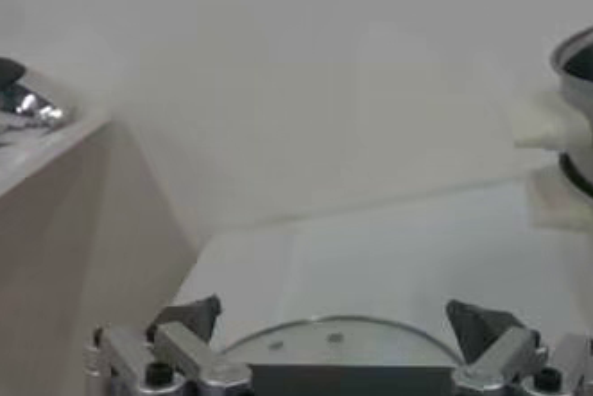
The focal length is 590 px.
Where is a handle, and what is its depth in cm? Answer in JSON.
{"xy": [549, 122], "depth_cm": 36.0}
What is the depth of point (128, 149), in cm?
78.5
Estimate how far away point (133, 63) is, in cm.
74.2
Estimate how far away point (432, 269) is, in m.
0.609
